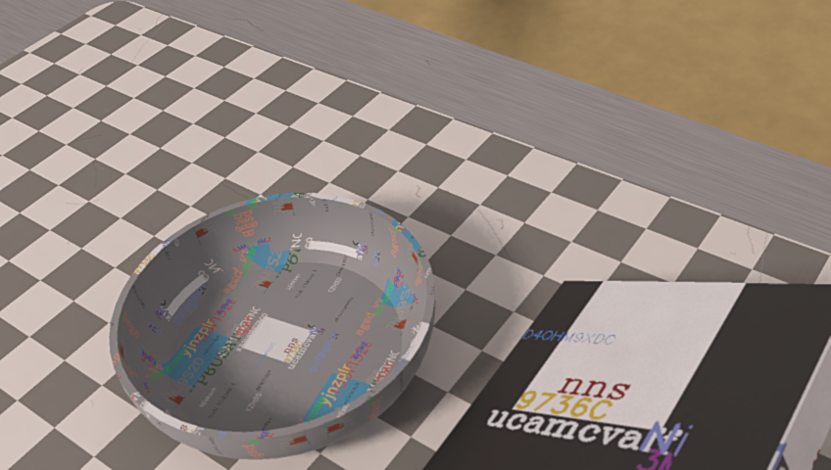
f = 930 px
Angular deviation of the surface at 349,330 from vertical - 90°
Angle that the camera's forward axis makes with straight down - 46°
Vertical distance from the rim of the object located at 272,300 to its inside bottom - 2.3 cm
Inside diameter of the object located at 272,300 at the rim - 10.0 cm
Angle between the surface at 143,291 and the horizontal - 83°
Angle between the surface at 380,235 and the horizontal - 78°
